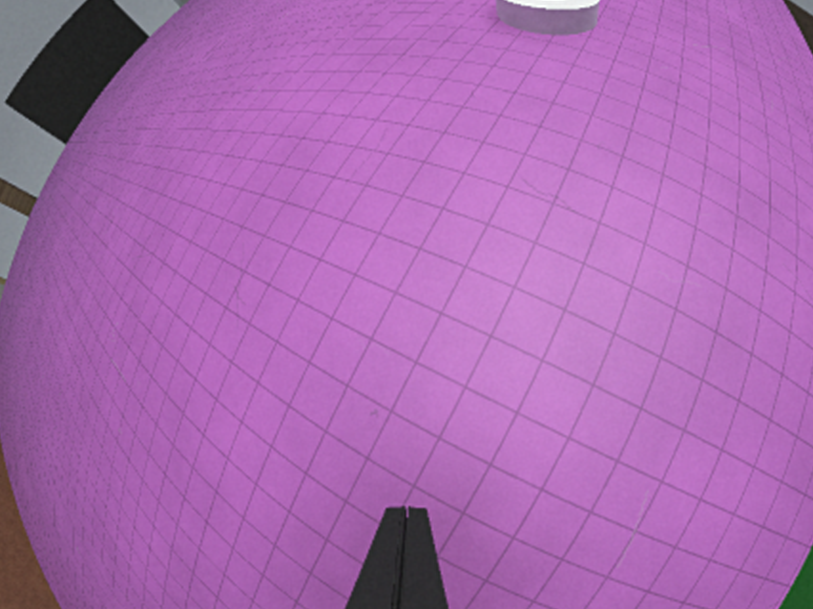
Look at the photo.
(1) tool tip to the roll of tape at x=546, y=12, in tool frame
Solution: Should be 68 mm right, 198 mm up and 124 mm forward.
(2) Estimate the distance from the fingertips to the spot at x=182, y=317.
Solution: Approximately 147 mm.
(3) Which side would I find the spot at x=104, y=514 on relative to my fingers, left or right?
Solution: Left, judging by the image.
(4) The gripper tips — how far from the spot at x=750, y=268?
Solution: I'd put it at 157 mm.
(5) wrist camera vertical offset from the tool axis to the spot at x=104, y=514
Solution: It's 75 mm down.
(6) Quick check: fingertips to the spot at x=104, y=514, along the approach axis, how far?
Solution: The spot at x=104, y=514: 10 mm.
